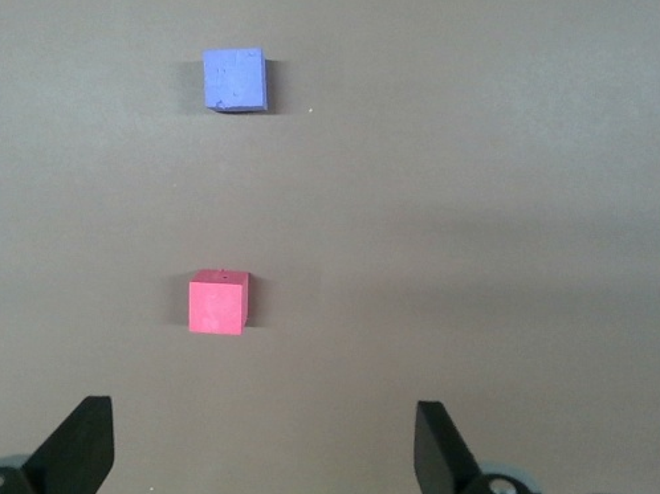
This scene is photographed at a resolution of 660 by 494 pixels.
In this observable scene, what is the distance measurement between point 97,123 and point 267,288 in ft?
0.92

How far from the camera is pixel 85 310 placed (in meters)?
0.62

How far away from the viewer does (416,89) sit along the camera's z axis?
59.5cm

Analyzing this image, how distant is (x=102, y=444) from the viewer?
14.3 centimetres

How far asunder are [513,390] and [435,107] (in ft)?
1.20

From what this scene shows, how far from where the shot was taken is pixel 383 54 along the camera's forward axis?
23.06 inches

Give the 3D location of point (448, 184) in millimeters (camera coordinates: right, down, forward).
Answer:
(139, -74, 617)

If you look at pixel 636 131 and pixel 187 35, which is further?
pixel 636 131

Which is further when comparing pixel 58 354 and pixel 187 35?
pixel 58 354

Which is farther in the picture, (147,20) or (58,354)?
(58,354)

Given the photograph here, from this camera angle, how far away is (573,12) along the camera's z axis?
23.12 inches

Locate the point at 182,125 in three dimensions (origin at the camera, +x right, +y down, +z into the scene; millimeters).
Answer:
(-174, -143, 589)

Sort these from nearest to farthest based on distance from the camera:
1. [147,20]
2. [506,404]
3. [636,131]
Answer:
[147,20] → [636,131] → [506,404]

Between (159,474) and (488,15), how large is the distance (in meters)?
0.70

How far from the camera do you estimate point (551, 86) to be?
0.60 m

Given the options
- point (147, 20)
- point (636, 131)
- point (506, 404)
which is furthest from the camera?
point (506, 404)

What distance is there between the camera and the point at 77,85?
1.886 ft

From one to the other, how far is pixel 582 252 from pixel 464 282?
14.6 centimetres

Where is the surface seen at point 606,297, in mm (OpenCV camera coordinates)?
(338, 62, 652)

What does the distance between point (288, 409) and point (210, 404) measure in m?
0.10

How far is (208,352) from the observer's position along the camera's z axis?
643 millimetres

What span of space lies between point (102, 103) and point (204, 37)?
0.468ft

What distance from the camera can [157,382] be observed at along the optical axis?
2.124 ft
